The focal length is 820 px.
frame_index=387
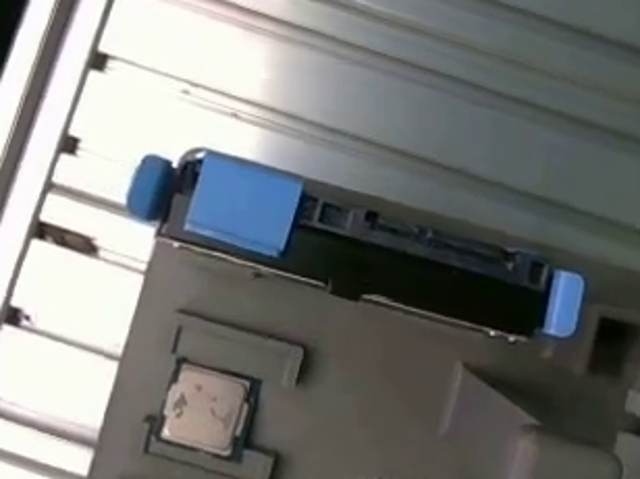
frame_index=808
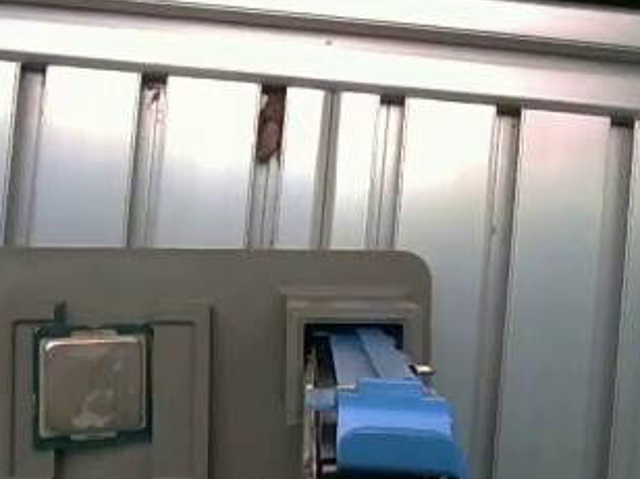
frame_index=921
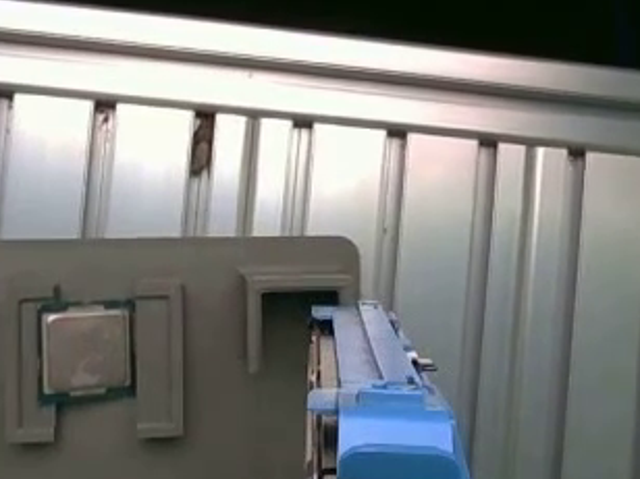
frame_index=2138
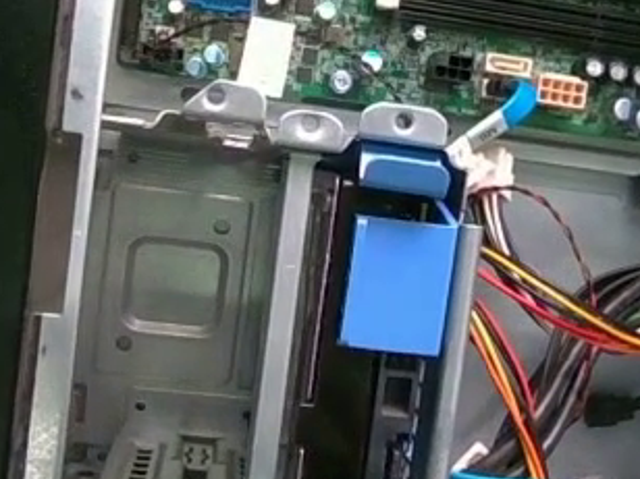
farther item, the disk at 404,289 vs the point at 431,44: the point at 431,44
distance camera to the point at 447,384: 17.2 centimeters
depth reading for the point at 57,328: 14.5 centimeters
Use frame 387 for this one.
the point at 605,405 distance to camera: 36.2 centimeters
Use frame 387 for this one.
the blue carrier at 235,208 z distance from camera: 20.6 centimeters
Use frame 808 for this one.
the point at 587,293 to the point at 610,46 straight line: 8.5 centimeters
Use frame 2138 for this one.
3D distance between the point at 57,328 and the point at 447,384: 7.9 centimeters
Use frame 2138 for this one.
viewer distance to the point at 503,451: 25.9 centimeters
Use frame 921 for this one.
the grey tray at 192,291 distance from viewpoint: 32.3 centimeters
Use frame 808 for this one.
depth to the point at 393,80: 27.4 centimeters
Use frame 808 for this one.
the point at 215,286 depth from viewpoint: 26.2 centimeters
